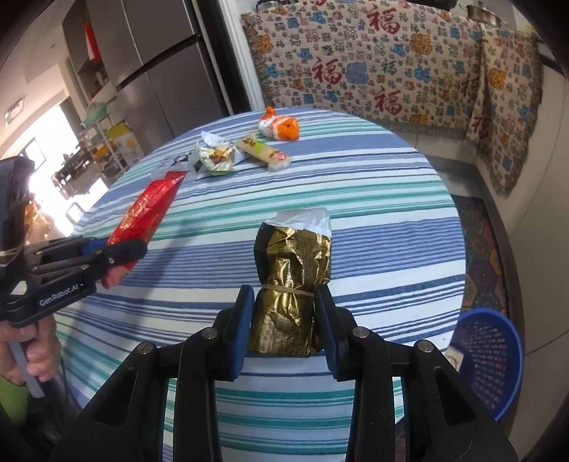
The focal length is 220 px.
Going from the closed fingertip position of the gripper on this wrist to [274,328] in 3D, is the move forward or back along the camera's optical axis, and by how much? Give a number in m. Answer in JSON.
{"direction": "back", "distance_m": 0.024}

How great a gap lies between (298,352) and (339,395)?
2.08 inches

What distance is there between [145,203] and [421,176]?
309 millimetres

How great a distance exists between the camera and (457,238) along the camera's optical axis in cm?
16.7

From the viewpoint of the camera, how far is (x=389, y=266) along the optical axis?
0.549 feet

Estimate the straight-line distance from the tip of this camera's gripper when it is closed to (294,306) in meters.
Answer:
0.019

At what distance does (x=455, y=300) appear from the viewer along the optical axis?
131 mm

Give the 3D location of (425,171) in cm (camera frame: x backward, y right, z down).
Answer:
(-23.9, 19.3, -8.6)

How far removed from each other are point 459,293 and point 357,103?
2.830ft

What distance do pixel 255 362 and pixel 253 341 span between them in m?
0.051

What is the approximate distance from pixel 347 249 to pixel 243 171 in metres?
0.195

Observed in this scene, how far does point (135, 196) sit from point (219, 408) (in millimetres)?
375

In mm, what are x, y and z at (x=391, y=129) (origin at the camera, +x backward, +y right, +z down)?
(-780, 473, -456)

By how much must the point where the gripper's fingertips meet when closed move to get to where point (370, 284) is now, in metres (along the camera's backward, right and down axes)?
(-0.031, 0.069, 0.003)

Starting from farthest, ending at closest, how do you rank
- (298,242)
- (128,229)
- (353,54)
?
(353,54), (128,229), (298,242)

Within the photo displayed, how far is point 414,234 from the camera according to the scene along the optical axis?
181 millimetres

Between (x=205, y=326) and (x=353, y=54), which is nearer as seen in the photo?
(x=205, y=326)

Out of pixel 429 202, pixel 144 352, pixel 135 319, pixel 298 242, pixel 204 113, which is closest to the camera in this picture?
pixel 144 352

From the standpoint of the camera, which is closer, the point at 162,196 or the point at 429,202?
the point at 162,196

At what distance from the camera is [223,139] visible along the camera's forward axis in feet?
1.029

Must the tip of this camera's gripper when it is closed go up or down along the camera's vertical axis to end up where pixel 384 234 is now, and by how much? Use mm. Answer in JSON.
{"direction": "up", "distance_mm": 37}

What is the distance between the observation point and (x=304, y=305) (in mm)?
112

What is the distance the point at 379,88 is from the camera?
65.6 centimetres

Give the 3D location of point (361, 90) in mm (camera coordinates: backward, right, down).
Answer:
(-691, 317, -577)

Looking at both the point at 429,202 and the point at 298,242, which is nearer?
the point at 298,242

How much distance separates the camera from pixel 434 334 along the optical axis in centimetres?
12.0

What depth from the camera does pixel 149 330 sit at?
0.537 feet
